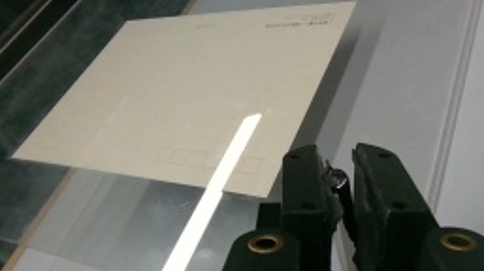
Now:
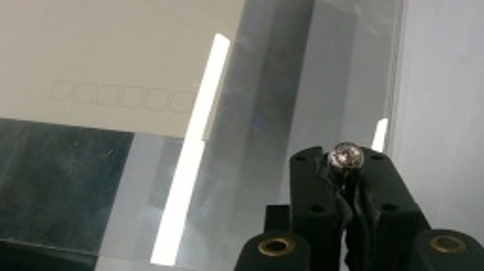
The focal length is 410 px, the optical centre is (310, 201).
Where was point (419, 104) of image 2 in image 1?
[464, 184]
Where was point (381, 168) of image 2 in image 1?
on the gripper
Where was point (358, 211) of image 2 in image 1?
on the gripper
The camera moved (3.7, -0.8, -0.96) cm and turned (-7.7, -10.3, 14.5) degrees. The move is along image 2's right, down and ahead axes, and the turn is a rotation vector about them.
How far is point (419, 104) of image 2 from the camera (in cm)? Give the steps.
In image 1: (464, 184)
Lens distortion: small
Corrected for the turn = (464, 184) rotated by (7.7, 10.3, -14.5) degrees = (541, 72)
Shift in x = 541 − 419 = 122 px
Pixels from centre = 541 − 310 = 231 px
Depth = (focal length × move right − pixels from centre × move ahead) ÷ shift = (410 × 3.7 − 231 × (-0.96)) ÷ 122 = (1517 − (-221.76)) ÷ 122 = 1738.76 ÷ 122 = 14.3 cm
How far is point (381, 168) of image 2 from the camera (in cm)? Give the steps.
In image 1: it moves with the camera, so can't triangulate
Depth by eye ≈ 10.2 cm
